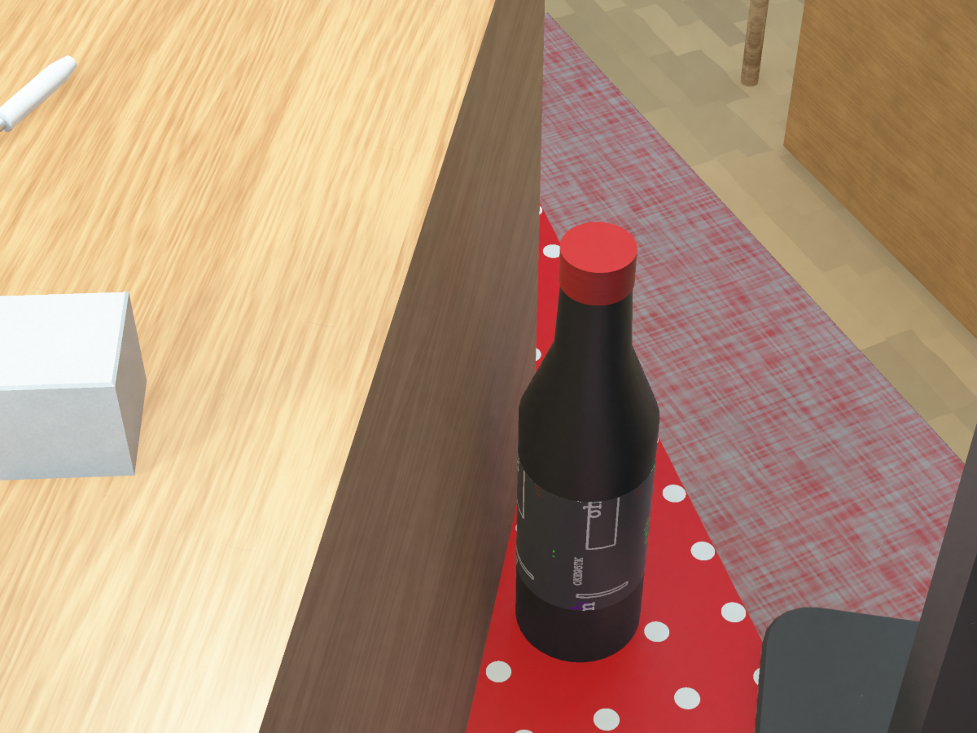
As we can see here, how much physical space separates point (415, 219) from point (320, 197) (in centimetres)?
3.1

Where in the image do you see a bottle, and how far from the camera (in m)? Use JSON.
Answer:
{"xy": [586, 460], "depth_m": 0.710}

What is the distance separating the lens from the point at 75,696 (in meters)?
0.391

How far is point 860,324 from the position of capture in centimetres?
233.8

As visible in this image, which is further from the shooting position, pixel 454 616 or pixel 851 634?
pixel 851 634

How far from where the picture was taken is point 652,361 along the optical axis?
3.128 ft

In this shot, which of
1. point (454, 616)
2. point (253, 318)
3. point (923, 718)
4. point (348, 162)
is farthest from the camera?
point (454, 616)

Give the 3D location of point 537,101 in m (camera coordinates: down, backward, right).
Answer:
(-0.115, -0.749, 0.021)

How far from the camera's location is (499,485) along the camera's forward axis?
789mm

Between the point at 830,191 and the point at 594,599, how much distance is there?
6.063 ft

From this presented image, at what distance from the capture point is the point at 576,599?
775mm

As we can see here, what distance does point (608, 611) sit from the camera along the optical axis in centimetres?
78.4

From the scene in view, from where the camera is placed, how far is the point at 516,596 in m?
0.815

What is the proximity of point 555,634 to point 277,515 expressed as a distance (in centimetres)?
38.7

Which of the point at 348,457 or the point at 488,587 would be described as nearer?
the point at 348,457

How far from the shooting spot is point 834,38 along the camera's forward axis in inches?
94.19

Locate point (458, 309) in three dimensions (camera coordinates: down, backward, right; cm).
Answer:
(-2.0, -59.9, -1.0)

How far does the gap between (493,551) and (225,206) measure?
1.070 feet
